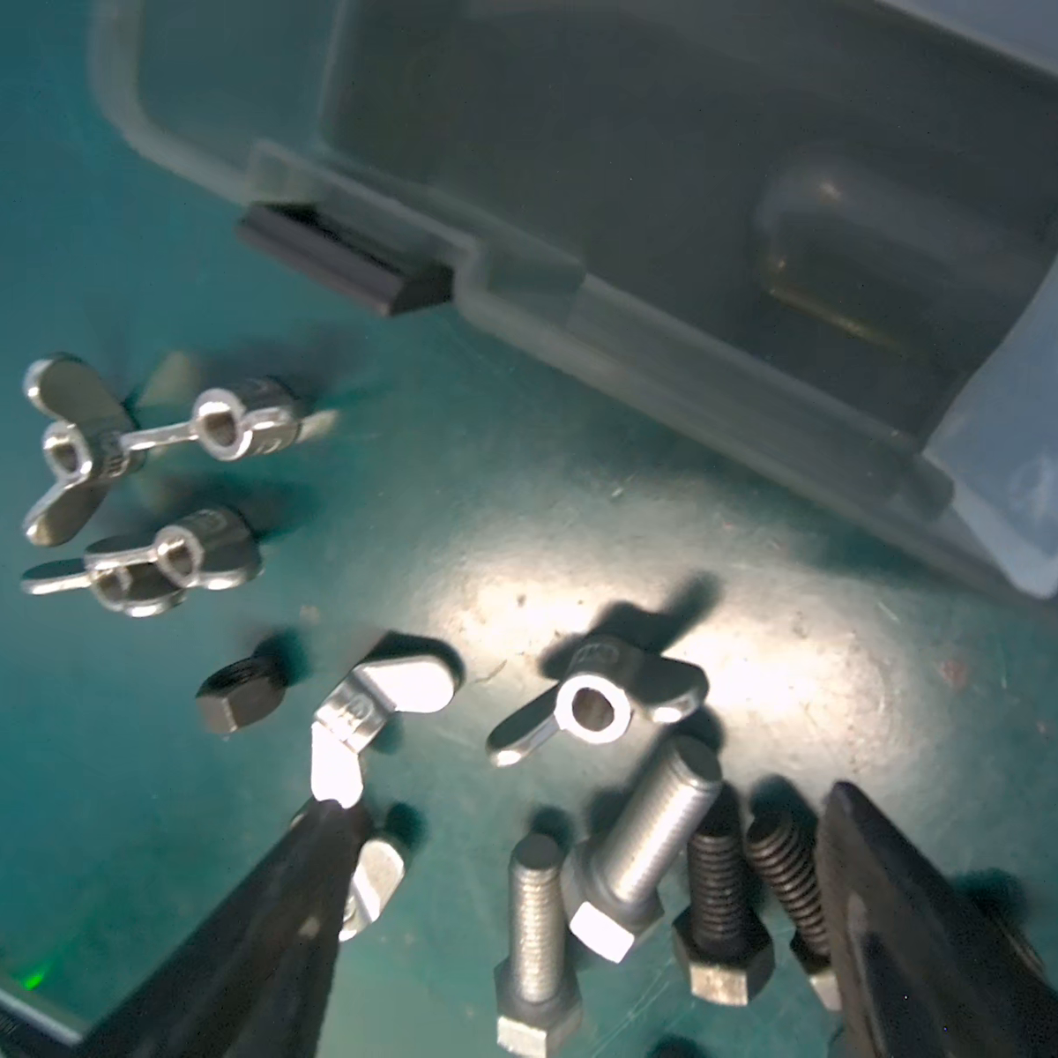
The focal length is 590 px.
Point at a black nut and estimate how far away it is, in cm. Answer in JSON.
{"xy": [242, 692], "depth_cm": 17.2}
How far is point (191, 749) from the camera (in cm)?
20.8
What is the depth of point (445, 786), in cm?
17.5
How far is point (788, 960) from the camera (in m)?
0.154
